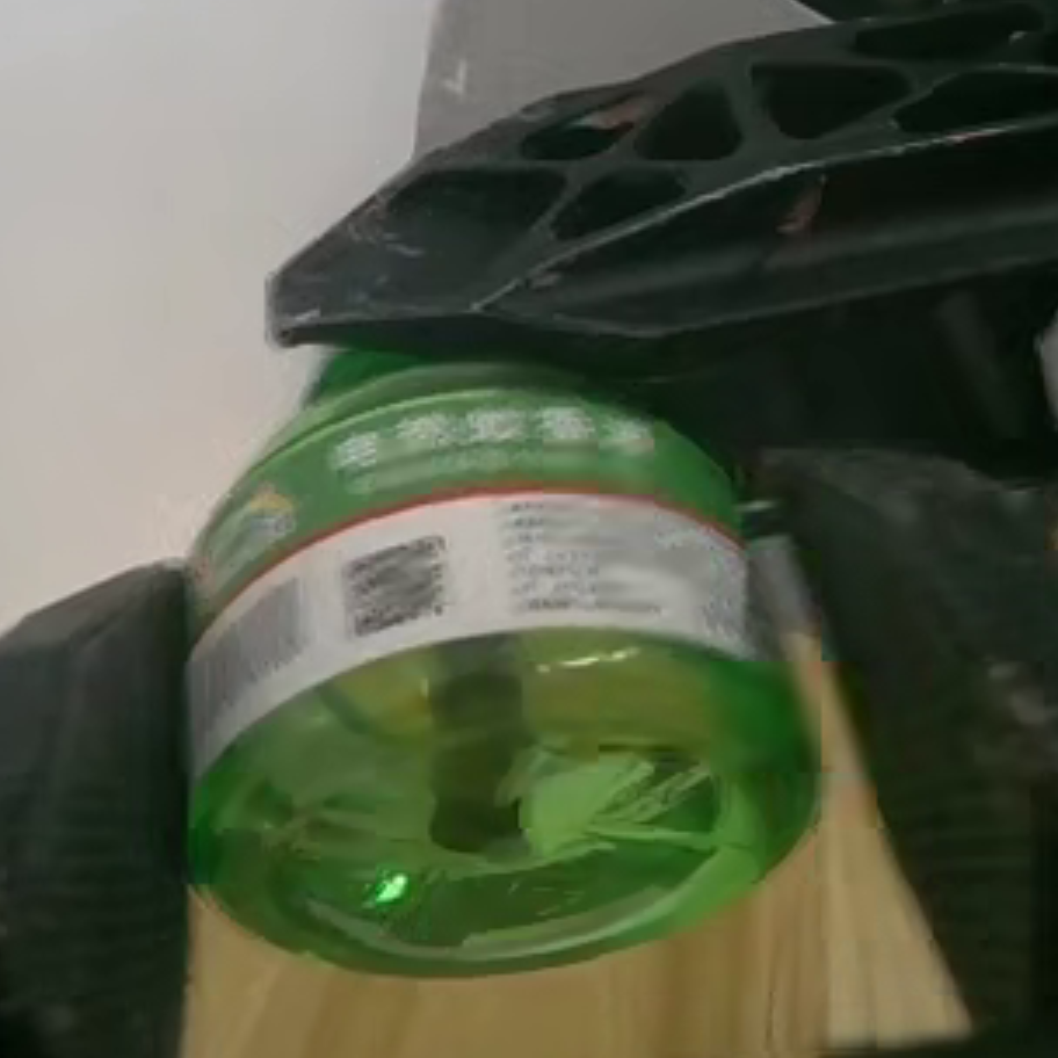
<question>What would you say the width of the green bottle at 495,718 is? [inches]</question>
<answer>1.5</answer>
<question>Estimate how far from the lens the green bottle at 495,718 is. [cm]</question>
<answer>8.5</answer>
